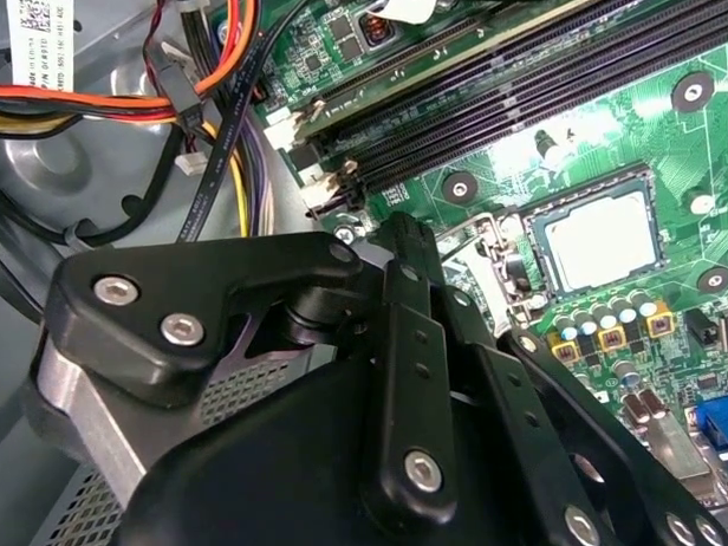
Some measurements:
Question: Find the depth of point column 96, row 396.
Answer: 6.9 cm

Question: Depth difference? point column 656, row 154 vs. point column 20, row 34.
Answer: 4.6 cm

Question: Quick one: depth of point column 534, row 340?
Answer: 12.3 cm

